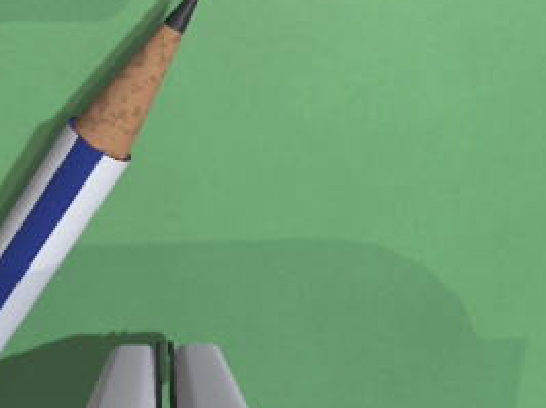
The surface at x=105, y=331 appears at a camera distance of 11 cm.
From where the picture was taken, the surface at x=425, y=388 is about 13 cm away.
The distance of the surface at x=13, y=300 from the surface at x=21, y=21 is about 3 cm.
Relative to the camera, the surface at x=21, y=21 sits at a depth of 9 cm.
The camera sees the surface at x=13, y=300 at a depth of 10 cm.
